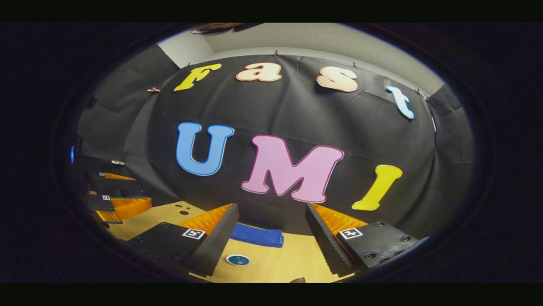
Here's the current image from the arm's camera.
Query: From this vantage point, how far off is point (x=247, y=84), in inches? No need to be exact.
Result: 20 in, roughly.
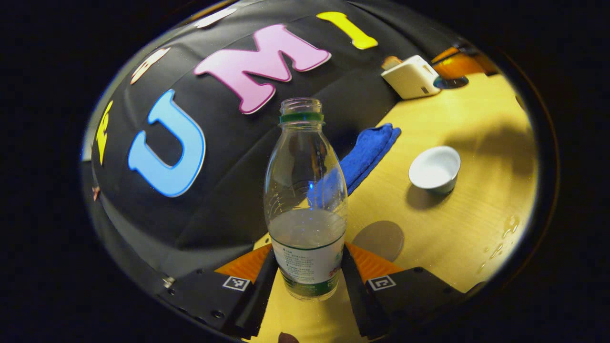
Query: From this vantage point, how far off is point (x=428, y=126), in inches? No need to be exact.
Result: 12 in, roughly.
